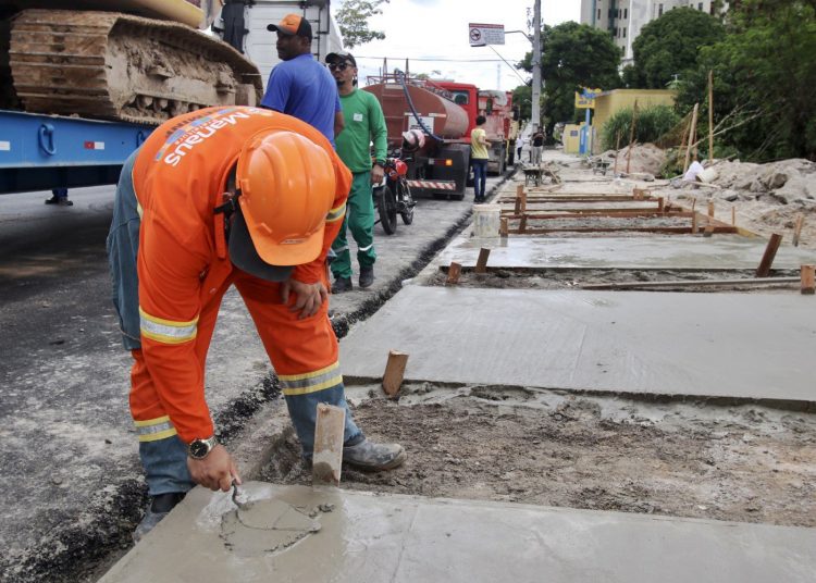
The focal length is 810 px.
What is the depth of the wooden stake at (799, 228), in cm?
867.2
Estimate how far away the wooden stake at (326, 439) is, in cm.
289.6
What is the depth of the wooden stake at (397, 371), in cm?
403.1
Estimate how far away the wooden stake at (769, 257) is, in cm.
671.1
